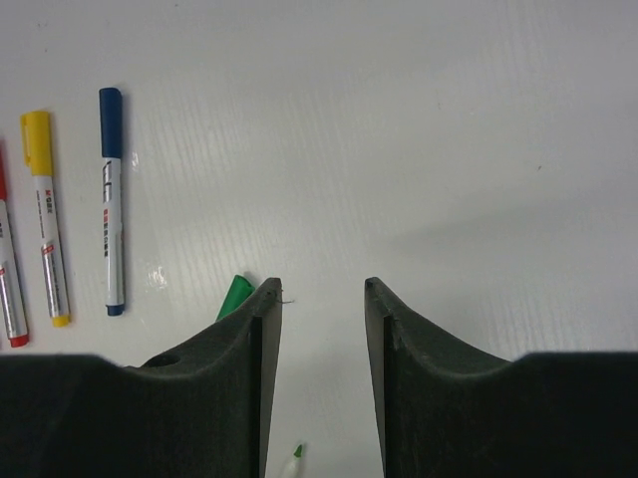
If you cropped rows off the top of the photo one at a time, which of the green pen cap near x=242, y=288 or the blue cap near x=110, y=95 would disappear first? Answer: The blue cap
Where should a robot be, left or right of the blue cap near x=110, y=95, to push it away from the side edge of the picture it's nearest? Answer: Left
